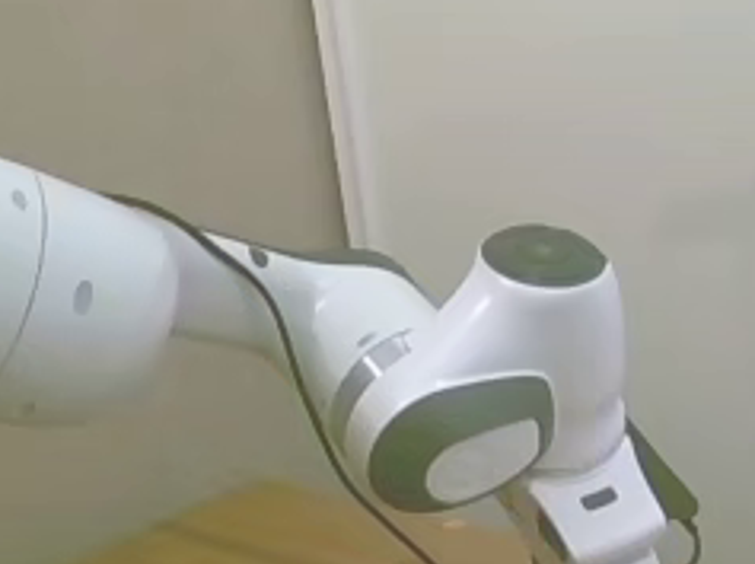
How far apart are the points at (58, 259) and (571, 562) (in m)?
0.356
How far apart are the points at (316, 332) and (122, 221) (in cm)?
19.7
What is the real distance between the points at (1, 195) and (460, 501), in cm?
29.7
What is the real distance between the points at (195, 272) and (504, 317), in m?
0.163
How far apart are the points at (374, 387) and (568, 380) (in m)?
0.108
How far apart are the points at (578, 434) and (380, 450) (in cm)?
13.0
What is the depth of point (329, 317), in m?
0.711
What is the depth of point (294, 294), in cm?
71.2
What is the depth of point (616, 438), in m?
0.742
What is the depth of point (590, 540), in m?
0.718
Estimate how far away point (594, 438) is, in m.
0.727
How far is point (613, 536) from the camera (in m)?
0.720
